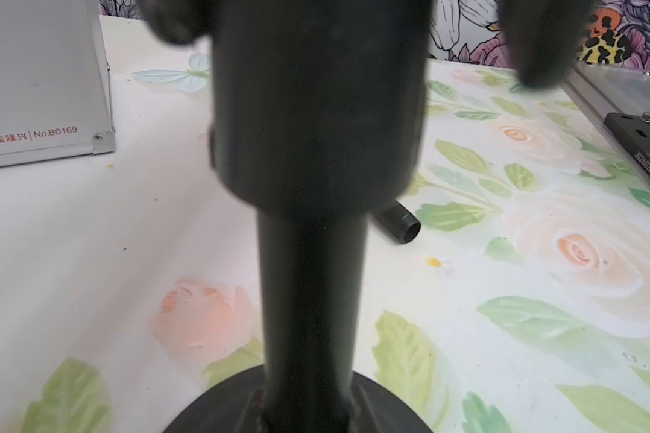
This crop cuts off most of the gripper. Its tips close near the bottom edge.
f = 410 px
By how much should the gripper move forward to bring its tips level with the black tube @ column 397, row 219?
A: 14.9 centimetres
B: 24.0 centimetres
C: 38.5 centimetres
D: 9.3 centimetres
A
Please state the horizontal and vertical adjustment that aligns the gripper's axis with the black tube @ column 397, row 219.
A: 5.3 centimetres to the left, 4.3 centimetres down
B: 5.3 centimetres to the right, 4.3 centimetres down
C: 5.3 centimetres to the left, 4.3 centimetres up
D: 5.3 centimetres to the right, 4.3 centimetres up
B
